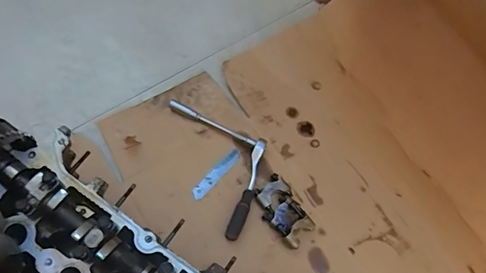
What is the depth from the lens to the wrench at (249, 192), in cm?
57.1
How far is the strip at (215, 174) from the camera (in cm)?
59.2
